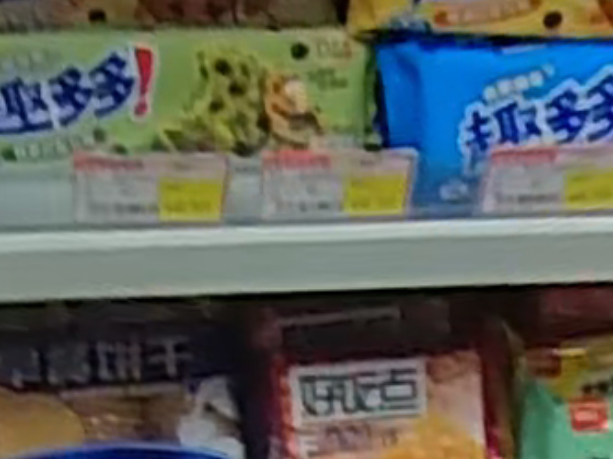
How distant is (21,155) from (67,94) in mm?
41

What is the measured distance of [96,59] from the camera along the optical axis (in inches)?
26.48

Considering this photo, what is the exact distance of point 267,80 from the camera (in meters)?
0.684

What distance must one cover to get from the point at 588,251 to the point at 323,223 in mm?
127

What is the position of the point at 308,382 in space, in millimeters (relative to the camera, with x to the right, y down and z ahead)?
(1, 89, 829)

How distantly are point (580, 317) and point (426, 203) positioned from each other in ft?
0.849

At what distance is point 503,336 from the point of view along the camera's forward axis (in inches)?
35.47

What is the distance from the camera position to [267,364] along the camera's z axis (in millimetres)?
872

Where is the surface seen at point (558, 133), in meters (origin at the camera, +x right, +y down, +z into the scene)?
(0.117, -0.044, 0.671)

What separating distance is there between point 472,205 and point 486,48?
7.4 cm

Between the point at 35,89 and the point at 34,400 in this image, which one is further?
the point at 34,400

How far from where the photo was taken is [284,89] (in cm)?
68.8

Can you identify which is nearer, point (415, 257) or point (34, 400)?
point (415, 257)

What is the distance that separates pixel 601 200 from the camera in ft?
2.247

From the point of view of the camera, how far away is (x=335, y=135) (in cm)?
69.0

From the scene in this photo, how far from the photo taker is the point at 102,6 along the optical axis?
27.96 inches

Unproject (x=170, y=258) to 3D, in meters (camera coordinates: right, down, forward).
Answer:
(-0.064, 0.014, 0.662)

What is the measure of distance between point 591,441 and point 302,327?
7.26 inches

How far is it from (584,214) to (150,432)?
298 mm

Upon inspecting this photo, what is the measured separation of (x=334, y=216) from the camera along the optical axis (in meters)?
0.675
